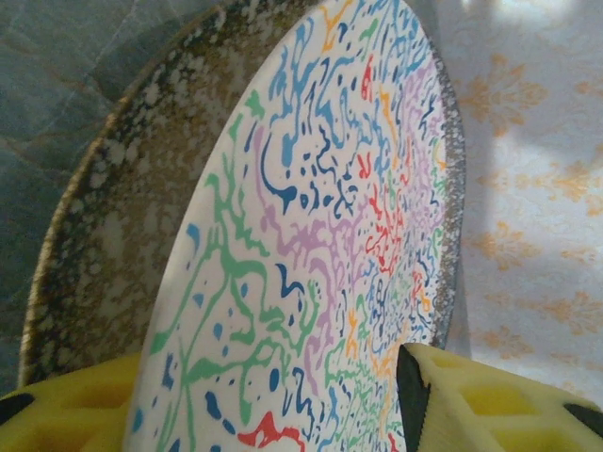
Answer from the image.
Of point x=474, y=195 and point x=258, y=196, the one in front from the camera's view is point x=258, y=196.
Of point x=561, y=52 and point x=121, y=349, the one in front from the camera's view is point x=121, y=349.
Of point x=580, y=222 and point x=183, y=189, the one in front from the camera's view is point x=183, y=189.
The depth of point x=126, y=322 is four inches.
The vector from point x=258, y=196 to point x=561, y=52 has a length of ten inches.
